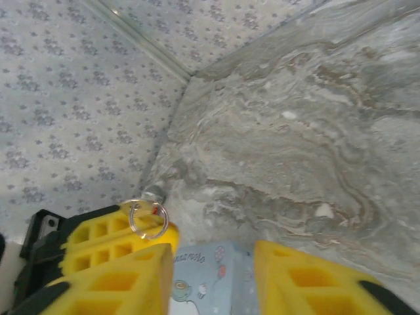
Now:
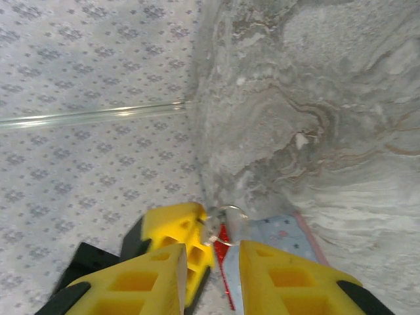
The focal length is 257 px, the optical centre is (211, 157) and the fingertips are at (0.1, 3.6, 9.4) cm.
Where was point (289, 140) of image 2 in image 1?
[310, 201]
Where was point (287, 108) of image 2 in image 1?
[330, 176]
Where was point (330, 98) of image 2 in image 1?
[389, 204]
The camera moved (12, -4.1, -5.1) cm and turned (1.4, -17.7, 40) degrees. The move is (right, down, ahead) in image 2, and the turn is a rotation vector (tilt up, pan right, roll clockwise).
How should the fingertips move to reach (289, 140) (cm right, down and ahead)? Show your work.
In image 1: (310, 201)
Lens distortion: small
Corrected for the turn = (310, 201) rotated by (-1.4, 17.7, -40) degrees = (420, 97)
Parallax in x = 420 - 289 = 131 px
Pixels from centre = 420 - 211 = 209 px
Depth = (focal length * move right - pixels from centre * move ahead) / parallax = (257 * 12 - 209 * (-5.1)) / 131 = (3084 - (-1065.9)) / 131 = 4149.9 / 131 = 31.7 cm
Right of the camera = (x - centre x) * depth / focal length = (289 - 211) * 31.7 / 257 = 9.6 cm
Down from the camera = (y - centre y) * depth / focal length = (140 - 157) * 31.7 / 257 = -2.1 cm
From the fingertips = (right, down, depth) - fingertips = (9.6, -2.1, 31.7) - (0.1, 3.6, 9.4) = (9.5, -5.7, 22.3) cm
Would closing now pinch that exact spot? no
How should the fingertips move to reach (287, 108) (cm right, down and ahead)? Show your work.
In image 1: (330, 176)
Lens distortion: small
Corrected for the turn = (330, 176) rotated by (-1.4, 17.7, -40) degrees = (421, 57)
Parallax in x = 421 - 287 = 134 px
Pixels from centre = 421 - 211 = 210 px
Depth = (focal length * move right - pixels from centre * move ahead) / parallax = (257 * 12 - 210 * (-5.1)) / 134 = (3084 - (-1071)) / 134 = 4155 / 134 = 31.0 cm
Right of the camera = (x - centre x) * depth / focal length = (287 - 211) * 31.0 / 257 = 9.2 cm
Down from the camera = (y - centre y) * depth / focal length = (108 - 157) * 31.0 / 257 = -5.9 cm
From the fingertips = (right, down, depth) - fingertips = (9.2, -5.9, 31.0) - (0.1, 3.6, 9.4) = (9.1, -9.5, 21.6) cm
Would closing now pinch that exact spot? no
